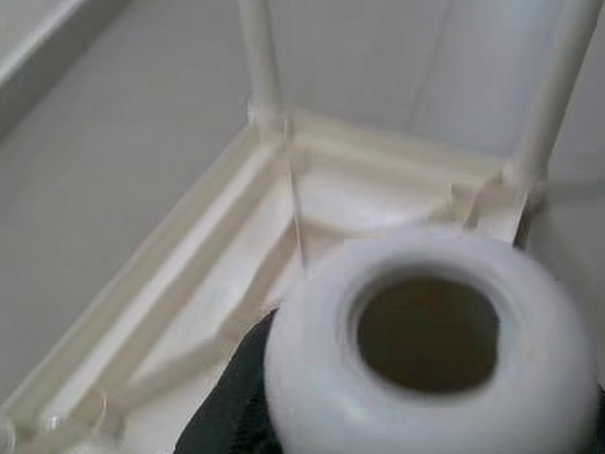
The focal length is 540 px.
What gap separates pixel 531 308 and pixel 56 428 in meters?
0.531

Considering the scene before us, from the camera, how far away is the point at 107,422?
516 millimetres

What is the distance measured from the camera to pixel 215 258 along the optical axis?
2.076 feet

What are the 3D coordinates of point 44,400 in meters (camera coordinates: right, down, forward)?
(-0.244, 0.165, 0.517)

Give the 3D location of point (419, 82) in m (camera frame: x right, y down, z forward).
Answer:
(0.183, -0.224, 0.832)

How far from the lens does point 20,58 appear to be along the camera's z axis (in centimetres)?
96.3

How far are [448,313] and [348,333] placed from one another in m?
0.014

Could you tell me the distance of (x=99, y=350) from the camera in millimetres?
544

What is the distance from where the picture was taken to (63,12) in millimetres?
1019

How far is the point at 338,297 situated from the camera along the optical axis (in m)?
0.063

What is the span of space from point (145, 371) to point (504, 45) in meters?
0.713

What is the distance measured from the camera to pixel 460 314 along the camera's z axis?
6.5cm

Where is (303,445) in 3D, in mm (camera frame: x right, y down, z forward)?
(0, 24, 57)

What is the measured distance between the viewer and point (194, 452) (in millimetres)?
65

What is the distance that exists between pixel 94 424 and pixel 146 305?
4.92 inches

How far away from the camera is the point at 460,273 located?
0.206ft
